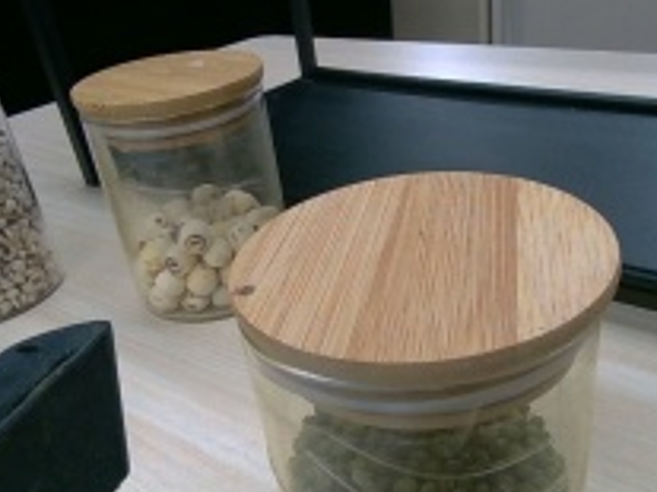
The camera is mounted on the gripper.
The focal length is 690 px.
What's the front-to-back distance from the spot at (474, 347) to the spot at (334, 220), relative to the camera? roughly 4.7 cm
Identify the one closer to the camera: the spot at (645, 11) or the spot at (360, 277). the spot at (360, 277)
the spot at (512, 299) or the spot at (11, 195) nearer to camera the spot at (512, 299)
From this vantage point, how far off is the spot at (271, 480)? roughly 20.6 cm
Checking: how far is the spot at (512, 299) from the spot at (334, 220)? roughly 5.0 cm
